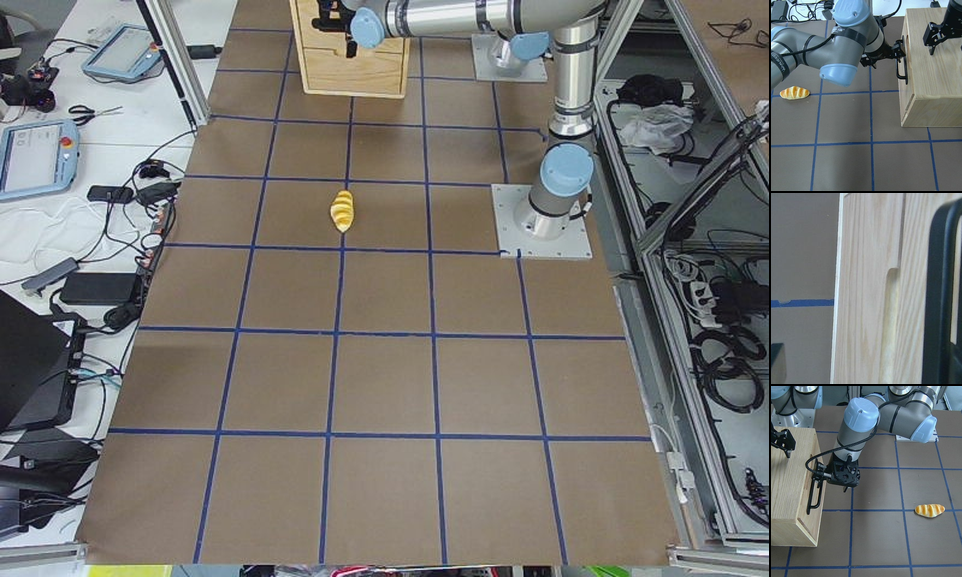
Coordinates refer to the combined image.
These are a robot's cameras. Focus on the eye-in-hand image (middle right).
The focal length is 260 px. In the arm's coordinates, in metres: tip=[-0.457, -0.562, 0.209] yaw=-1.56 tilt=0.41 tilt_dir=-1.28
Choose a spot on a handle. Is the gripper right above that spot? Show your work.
Handle: at (937, 323)
Where the gripper would land: (797, 304)
Gap right in the image ~ 0.022 m
Gap up in the image ~ 0.024 m (measured parallel to the ground, though from here the point appears below the landing spot)
Image right, in the arm's axes = (cos(yaw), sin(yaw)) = (cos(-1.56), sin(-1.56)) = (0.011, -1.000)
Image up, in the arm's axes = (-sin(yaw), cos(yaw)) = (1.000, 0.011)
Move = gap right * image right + gap up * image up = 0.022 * (0.011, -1.000) + 0.024 * (1.000, 0.011) = (0.024, -0.022) m
Target = tip + move = (-0.457, -0.562) + (0.024, -0.022) = (-0.433, -0.584) m
Length of the move = sqrt(0.024**2 + (-0.022)**2) = 0.033 m
Lined up (within 0.02 m)? 0.033 >= 0.02, so no
